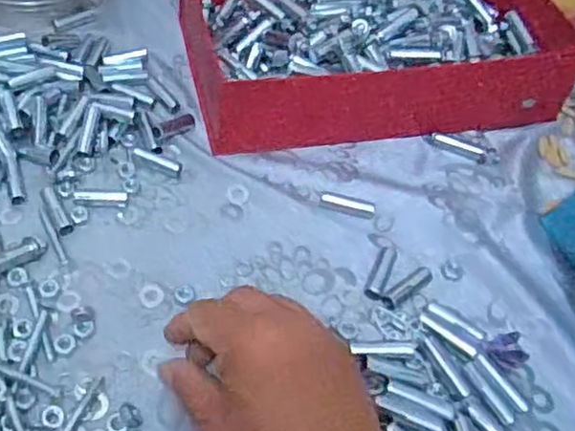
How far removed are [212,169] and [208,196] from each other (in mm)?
25

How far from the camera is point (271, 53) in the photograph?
0.55 m

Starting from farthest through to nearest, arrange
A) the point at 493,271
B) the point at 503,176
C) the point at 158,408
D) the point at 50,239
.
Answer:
the point at 503,176 → the point at 493,271 → the point at 50,239 → the point at 158,408

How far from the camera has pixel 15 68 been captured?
52.6 cm

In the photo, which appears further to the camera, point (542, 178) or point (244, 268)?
point (542, 178)

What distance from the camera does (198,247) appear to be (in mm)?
472

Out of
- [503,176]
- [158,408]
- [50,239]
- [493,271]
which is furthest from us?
[503,176]

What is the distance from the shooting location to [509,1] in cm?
61.5

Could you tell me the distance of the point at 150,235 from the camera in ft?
1.55

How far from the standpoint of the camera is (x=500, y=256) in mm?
508

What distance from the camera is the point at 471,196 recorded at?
0.54 meters

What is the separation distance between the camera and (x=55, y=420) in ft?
1.25

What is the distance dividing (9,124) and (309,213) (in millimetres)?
234

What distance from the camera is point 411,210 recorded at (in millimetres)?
517

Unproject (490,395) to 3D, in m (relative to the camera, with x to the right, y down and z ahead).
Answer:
(0.118, 0.104, 0.435)

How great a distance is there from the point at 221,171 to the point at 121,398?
186 mm

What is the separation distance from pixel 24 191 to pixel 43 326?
0.366 ft

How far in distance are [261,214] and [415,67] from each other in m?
0.17

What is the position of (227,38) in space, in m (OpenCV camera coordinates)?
(-0.053, -0.154, 0.574)

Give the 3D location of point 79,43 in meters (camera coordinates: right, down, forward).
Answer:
(-0.184, -0.152, 0.570)

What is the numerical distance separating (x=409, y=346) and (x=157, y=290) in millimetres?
163

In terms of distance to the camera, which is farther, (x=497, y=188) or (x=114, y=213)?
(x=497, y=188)
